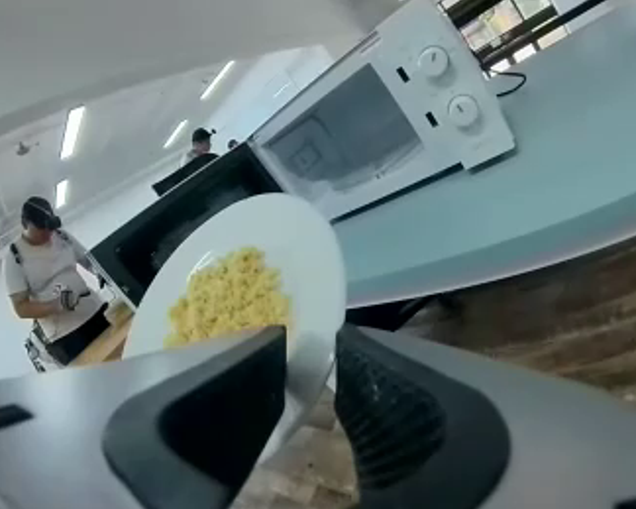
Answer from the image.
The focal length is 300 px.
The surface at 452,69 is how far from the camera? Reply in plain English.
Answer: It's 0.315 m away.
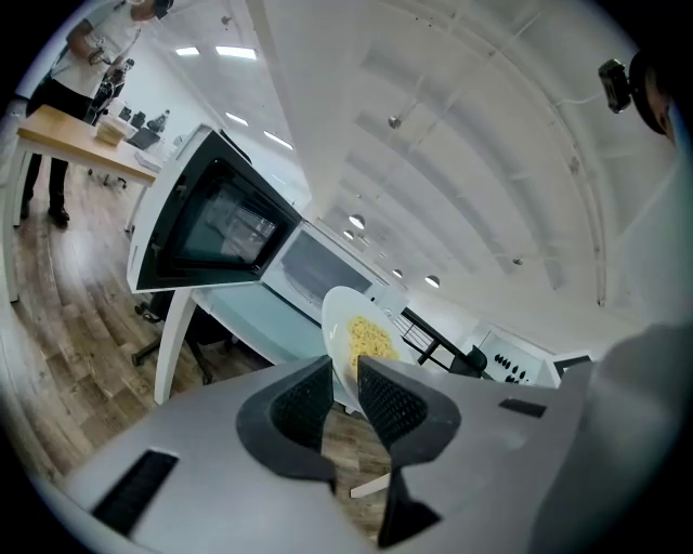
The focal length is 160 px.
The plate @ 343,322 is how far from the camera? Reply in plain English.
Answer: It's 0.142 m away.
